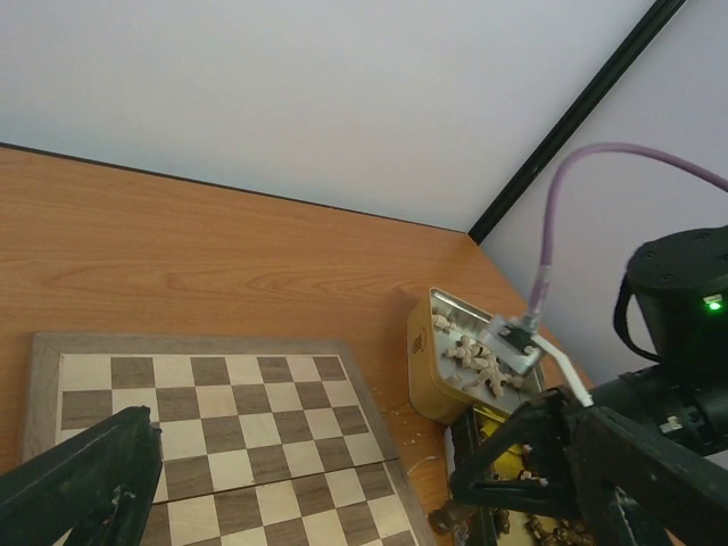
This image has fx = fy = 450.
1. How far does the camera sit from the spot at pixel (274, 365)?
I'd say 42 centimeters.
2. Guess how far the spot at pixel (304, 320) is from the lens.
The depth is 53 centimeters.
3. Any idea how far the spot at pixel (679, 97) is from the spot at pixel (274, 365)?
Roughly 83 centimeters.
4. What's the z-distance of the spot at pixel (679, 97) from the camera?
That's 77 centimeters.
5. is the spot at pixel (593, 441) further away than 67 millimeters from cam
yes
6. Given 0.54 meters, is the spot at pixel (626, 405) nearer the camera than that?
yes
